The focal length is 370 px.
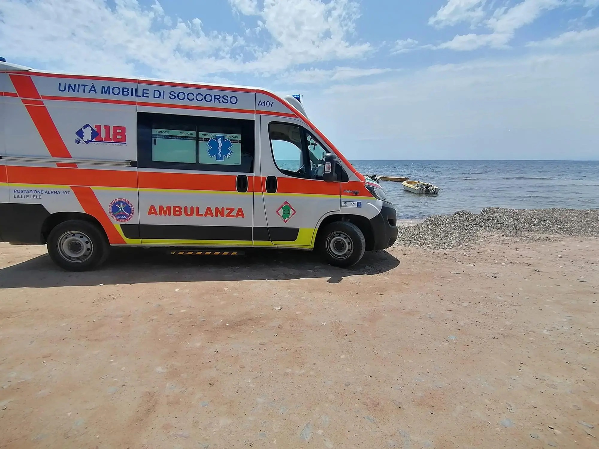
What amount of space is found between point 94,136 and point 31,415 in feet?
13.2

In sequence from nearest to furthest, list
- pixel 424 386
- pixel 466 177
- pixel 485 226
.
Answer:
1. pixel 424 386
2. pixel 485 226
3. pixel 466 177

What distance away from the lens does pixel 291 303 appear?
4.61m

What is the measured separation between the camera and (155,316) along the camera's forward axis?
415cm

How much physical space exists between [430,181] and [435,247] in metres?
35.5

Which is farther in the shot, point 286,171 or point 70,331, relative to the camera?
point 286,171

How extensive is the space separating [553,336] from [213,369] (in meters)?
3.49

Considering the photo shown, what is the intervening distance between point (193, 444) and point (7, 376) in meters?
1.81

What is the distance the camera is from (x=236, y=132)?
567 cm

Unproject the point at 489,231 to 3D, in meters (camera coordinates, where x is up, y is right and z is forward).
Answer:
(-0.18, 5.11, 9.85)

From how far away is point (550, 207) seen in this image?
1811 centimetres

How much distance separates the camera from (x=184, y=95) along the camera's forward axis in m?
5.45

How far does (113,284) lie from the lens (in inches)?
203

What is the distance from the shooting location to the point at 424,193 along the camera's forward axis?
25859mm

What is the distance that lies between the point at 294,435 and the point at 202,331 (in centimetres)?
173

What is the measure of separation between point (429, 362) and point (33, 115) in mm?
6009

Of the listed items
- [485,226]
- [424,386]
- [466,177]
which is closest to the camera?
[424,386]

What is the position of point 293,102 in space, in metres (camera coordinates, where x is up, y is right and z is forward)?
(2.00, -0.10, 6.01)

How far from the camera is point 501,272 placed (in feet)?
20.2

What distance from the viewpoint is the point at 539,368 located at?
3260 mm

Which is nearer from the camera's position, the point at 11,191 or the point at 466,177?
the point at 11,191

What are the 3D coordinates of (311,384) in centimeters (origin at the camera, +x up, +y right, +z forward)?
(-130, 10, 297)

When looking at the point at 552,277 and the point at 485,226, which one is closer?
the point at 552,277
